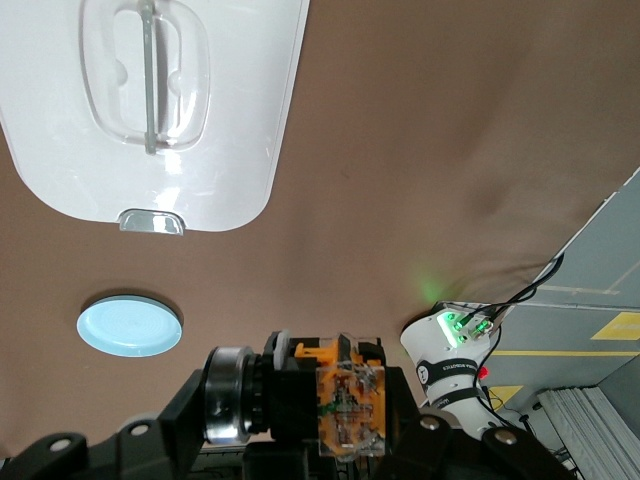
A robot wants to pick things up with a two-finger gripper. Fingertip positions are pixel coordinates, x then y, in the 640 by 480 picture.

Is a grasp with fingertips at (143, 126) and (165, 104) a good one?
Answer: No

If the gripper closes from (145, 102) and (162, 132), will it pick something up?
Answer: No

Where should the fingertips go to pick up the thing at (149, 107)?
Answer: [[135, 114], [171, 122]]

